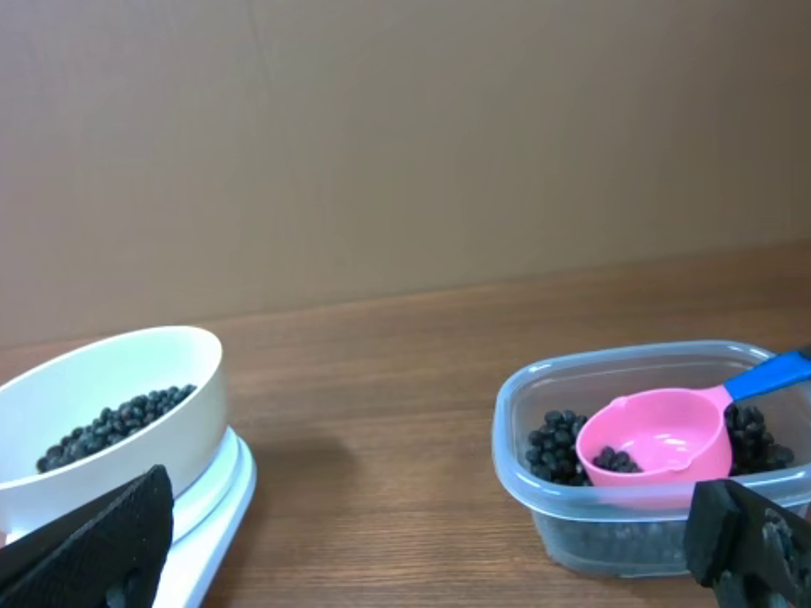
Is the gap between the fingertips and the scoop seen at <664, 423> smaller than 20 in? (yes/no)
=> Yes
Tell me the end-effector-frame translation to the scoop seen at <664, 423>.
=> Right 4.6 in / down 4.2 in / forward 6.5 in
